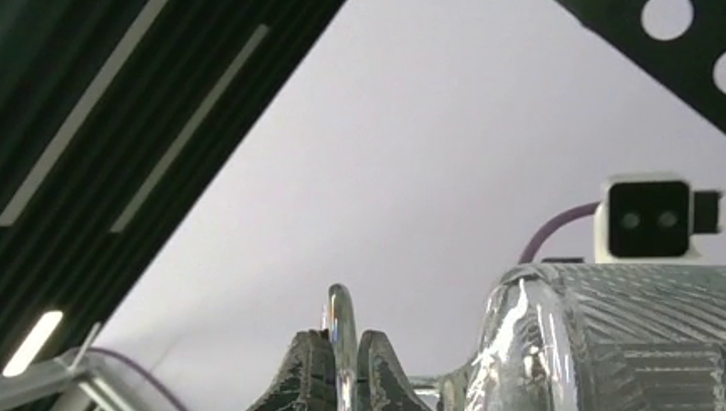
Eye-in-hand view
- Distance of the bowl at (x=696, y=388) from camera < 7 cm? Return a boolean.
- false
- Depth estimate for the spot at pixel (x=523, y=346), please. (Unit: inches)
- approx. 6.4 in
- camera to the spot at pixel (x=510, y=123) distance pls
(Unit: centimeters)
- approx. 83.6 cm
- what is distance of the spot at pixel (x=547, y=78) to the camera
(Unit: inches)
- approx. 32.5 in
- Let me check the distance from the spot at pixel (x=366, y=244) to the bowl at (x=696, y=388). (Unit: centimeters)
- approx. 72.8 cm
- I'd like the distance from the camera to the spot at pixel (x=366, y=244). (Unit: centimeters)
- approx. 87.6 cm
